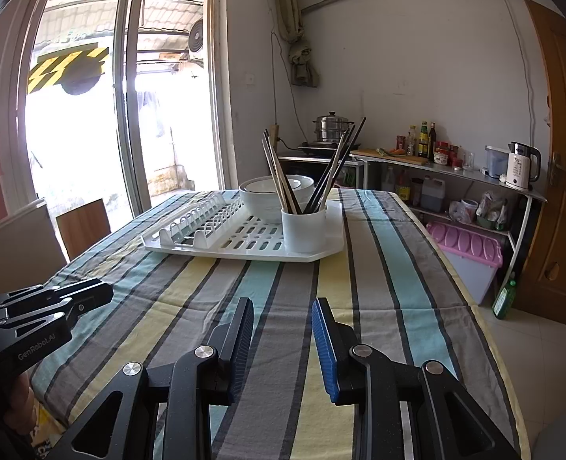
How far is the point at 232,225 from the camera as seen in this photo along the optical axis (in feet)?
1.639

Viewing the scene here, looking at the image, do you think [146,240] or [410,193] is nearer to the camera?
[146,240]

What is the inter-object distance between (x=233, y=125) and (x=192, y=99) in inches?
75.16

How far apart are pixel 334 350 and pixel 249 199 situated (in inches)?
15.90

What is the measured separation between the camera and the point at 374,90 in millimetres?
1507

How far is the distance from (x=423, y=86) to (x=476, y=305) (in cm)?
166.9

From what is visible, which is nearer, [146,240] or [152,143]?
[146,240]

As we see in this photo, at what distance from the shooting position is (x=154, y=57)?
2.264 metres

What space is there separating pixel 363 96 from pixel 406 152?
1.791 ft

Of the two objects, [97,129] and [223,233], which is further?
[97,129]

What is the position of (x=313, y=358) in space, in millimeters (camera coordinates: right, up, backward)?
(29, -120, -205)

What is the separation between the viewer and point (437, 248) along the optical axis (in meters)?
0.375

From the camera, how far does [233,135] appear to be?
1.499m

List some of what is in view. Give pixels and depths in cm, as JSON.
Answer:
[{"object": "pot", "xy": [332, 128], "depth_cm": 152.3}, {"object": "rack", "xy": [210, 251], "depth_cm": 39.1}, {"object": "pink bin", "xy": [468, 251], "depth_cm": 104.0}]

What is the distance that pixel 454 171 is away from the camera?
1059 millimetres

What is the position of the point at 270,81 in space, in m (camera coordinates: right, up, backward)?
(-0.090, 1.105, -1.557)

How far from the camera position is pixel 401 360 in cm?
18.9

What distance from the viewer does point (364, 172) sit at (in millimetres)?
1357
